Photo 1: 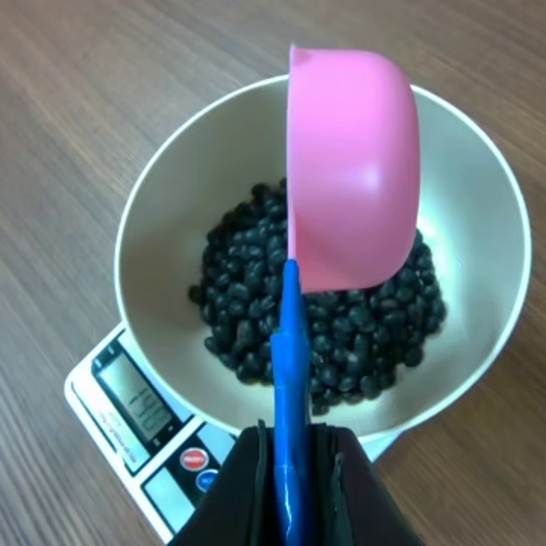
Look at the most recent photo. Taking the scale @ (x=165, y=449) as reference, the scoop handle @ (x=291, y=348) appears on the right side in the photo.
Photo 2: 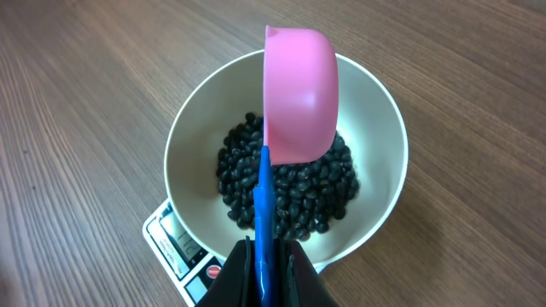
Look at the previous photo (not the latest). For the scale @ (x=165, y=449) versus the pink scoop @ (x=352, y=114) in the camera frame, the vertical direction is down.
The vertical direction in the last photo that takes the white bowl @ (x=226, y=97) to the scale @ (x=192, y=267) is down.
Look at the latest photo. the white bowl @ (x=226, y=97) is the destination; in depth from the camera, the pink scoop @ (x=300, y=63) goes farther
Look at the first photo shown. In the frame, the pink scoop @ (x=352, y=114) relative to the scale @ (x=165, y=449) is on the right.
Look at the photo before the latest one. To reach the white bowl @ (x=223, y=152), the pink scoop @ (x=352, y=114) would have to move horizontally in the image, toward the left.
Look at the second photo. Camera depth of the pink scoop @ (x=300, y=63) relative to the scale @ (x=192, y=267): closer.
